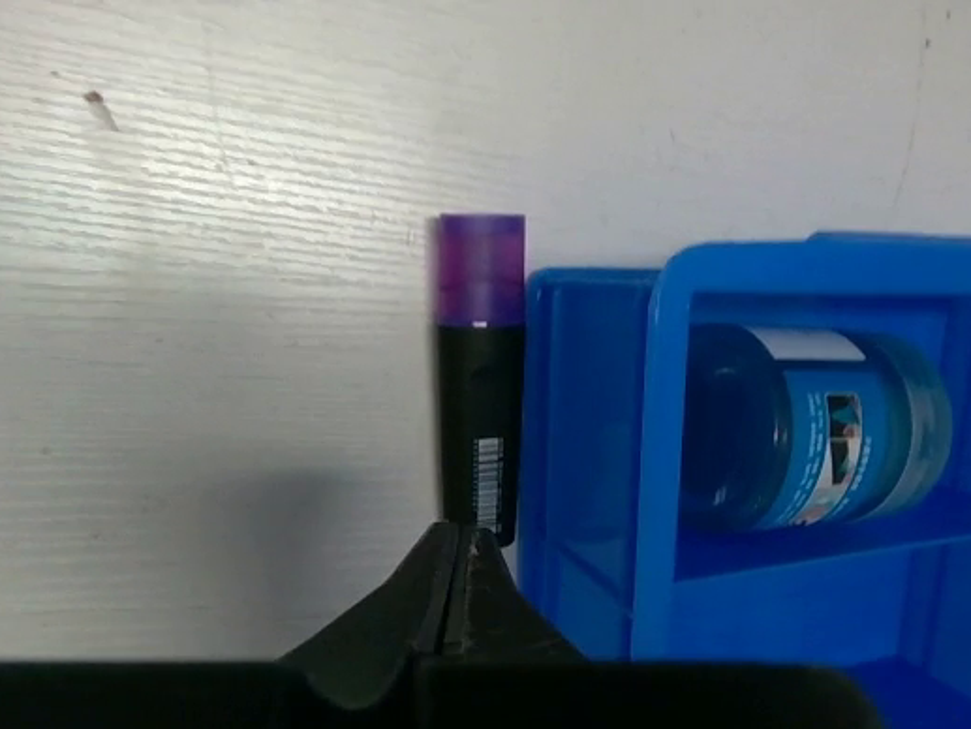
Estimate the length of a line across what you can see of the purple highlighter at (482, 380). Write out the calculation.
Real size ~ 2.6 cm
Edges: (438, 380), (521, 380)
Apparent size = 521 - 438 = 83 px
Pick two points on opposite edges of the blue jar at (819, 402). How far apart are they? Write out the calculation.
Real size ~ 5.7 cm
Edges: (812, 523), (824, 331)
Apparent size = sqrt((824 - 812)**2 + (523 - 331)**2) = 192 px
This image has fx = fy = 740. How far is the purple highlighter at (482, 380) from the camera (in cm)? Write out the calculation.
Distance = focal length * real size / apparent size = 740 * 2.6 / 83 = 23.2 cm
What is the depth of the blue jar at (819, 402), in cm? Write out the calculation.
Distance = focal length * real size / apparent size = 740 * 5.7 / 192 = 22.0 cm
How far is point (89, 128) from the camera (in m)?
0.187
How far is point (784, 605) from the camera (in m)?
0.302
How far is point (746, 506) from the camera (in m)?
0.211
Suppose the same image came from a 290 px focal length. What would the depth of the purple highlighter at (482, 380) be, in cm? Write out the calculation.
Distance = focal length * real size / apparent size = 290 * 2.6 / 83 = 9.1 cm
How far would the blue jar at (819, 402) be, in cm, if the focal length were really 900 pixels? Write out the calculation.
Distance = focal length * real size / apparent size = 900 * 5.7 / 192 = 26.7 cm
